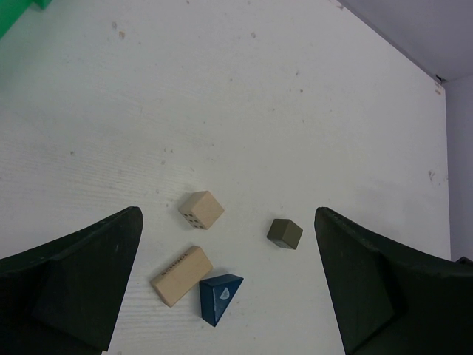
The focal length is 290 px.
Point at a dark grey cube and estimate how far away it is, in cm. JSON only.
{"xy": [284, 233], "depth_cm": 35.8}
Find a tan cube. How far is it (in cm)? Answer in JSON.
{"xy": [201, 210], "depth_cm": 29.5}
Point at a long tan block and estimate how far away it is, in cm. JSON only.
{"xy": [188, 270], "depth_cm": 29.5}
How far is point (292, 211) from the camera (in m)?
0.406
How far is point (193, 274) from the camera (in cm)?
29.8
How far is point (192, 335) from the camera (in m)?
0.306
